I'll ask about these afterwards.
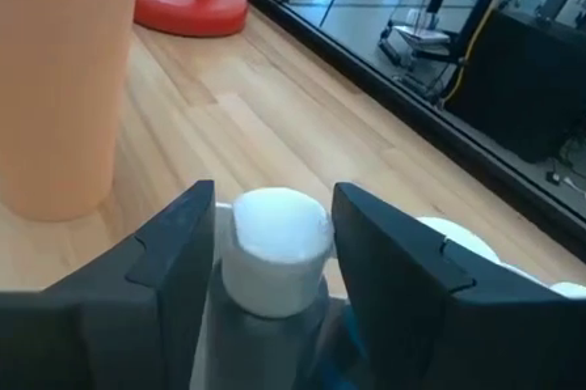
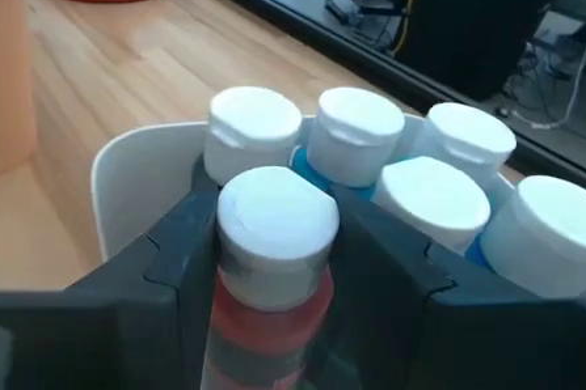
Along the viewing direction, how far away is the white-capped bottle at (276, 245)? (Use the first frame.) 9.9 cm
